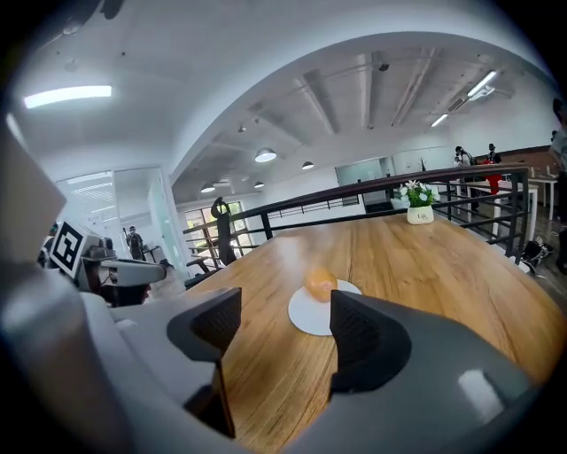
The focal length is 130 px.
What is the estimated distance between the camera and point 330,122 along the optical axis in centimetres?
407.0

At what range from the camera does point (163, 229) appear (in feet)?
7.977

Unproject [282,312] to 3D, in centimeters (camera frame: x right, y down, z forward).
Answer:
(-0.7, 18.9, 25.7)

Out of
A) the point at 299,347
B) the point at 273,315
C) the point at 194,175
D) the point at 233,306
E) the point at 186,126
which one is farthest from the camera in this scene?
the point at 194,175

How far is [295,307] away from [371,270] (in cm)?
21.7

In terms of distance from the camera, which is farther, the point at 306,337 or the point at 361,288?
the point at 361,288

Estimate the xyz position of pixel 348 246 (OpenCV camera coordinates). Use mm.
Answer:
(240, 84, 475)

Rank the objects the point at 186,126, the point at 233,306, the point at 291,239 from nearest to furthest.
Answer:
the point at 233,306 < the point at 291,239 < the point at 186,126

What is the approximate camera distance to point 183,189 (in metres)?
4.679

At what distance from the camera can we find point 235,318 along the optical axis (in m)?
0.074

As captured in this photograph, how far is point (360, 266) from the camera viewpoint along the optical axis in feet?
1.111

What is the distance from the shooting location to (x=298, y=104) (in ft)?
9.640

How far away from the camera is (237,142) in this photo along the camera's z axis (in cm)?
396.7

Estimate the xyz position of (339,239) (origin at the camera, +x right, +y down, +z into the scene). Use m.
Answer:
(0.241, 0.067, 0.565)

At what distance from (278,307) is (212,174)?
6.236 meters

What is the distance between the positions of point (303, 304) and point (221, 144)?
16.038 ft

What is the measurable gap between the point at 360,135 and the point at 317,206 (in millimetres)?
3712

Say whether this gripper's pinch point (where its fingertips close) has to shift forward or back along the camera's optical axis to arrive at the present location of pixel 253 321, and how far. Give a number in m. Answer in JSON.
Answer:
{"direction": "forward", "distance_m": 0.138}

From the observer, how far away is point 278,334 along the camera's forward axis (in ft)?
0.665

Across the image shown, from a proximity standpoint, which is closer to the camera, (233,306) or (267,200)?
(233,306)

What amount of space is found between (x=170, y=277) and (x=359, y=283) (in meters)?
4.296

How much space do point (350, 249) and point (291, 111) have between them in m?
4.404

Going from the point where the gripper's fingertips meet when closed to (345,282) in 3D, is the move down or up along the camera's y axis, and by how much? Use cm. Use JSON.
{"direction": "down", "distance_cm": 8.1}

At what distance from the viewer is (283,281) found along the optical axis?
0.374m

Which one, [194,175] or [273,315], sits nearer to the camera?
[273,315]

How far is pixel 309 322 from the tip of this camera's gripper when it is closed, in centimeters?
16.9

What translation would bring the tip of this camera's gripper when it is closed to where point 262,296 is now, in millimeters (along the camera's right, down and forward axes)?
(-53, 136, 217)
